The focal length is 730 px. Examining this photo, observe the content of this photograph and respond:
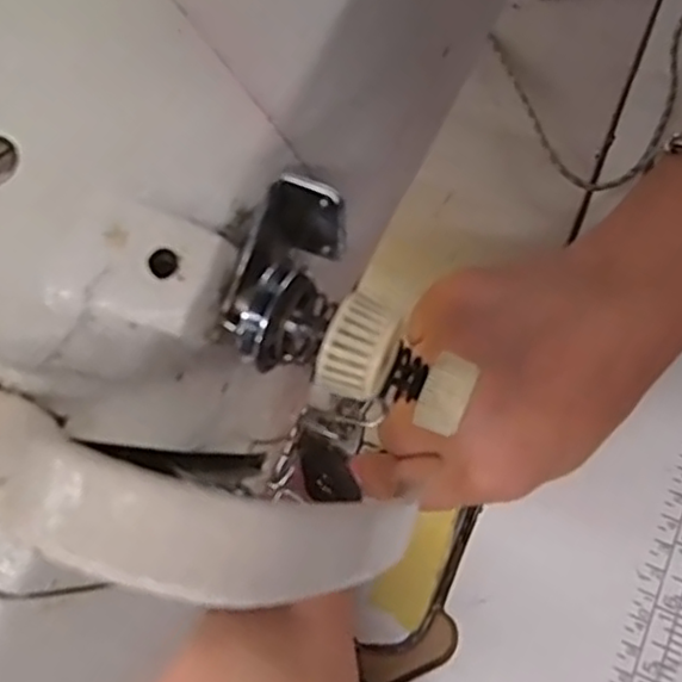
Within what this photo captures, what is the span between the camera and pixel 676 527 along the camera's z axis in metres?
0.29

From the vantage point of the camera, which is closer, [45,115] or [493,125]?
[45,115]

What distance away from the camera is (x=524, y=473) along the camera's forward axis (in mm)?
244

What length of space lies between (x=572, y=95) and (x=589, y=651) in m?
0.24

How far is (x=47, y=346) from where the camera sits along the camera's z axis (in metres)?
0.11

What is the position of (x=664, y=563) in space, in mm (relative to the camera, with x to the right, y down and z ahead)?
(131, 89, 291)

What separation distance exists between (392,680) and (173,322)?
246mm

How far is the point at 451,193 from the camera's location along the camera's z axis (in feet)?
1.06

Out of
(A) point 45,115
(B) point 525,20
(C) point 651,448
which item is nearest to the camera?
(A) point 45,115

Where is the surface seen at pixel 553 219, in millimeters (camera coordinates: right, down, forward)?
(96, -54, 314)

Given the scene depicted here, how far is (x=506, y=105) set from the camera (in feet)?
1.07

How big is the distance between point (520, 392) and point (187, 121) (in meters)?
0.17

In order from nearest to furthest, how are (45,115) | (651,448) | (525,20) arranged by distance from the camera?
(45,115), (651,448), (525,20)

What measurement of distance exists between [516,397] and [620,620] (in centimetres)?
11.7

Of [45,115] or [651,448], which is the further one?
[651,448]

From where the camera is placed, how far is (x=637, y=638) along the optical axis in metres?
0.29

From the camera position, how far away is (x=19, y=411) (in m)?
0.10

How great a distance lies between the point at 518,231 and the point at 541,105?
2.36 inches

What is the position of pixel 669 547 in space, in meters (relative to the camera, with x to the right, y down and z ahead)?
(0.133, 0.083, 0.291)

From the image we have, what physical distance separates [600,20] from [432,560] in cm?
25.5

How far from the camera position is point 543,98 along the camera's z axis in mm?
315

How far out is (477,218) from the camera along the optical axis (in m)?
0.32
